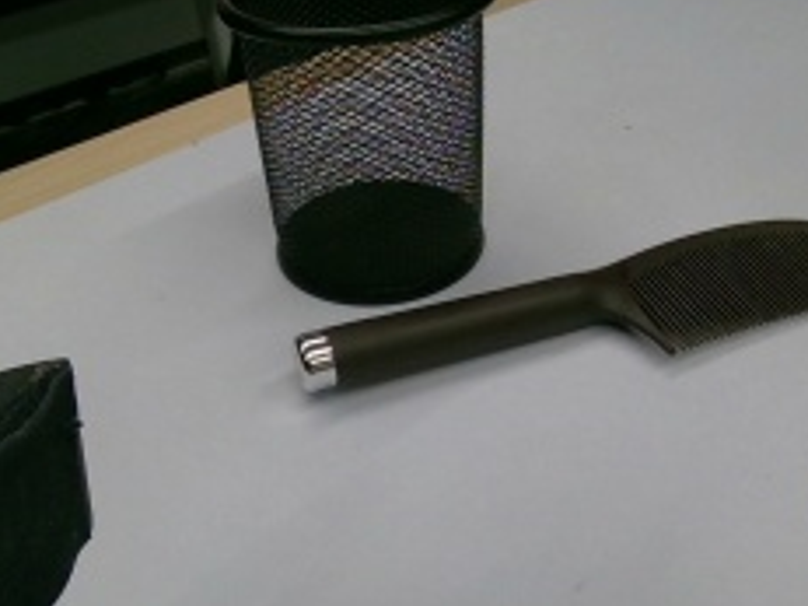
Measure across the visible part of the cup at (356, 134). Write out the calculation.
True size ≈ 7.5 cm
Edges: (260, 134), (480, 134)
Size in the image = 480 − 260 = 220 px
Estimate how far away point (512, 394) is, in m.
0.243
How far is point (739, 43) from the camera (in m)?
0.443
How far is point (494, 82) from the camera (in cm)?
42.2
